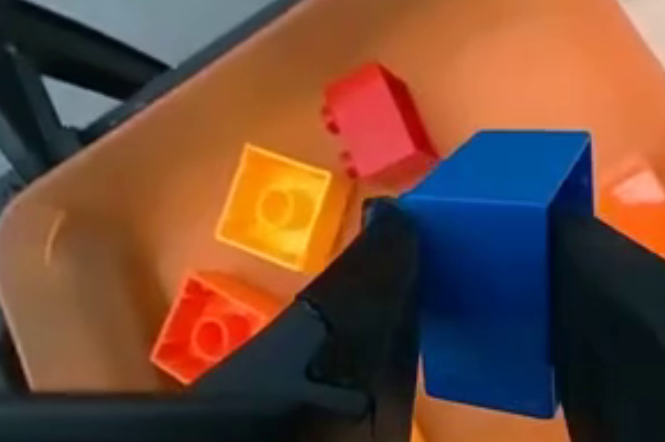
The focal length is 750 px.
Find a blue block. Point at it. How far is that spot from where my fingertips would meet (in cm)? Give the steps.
Where the fingertips would meet: at (473, 252), depth ≈ 11.0 cm
Blue block: at (495, 265), depth ≈ 9.8 cm
Ahead = object depth - fingertip depth = 9.8 - 11.0 = -1.2 cm
Right of the fingertips ≈ 0.2 cm
Down from the fingertips ≈ 0.0 cm
Straight-line distance = sqrt(ahead^2 + right^2 + down^2) = sqrt((-1.2)^2 + 0.2^2 + 0.0^2) = 1.2 cm
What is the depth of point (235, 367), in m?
0.063
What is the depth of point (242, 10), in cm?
127.7
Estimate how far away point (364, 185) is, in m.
0.243
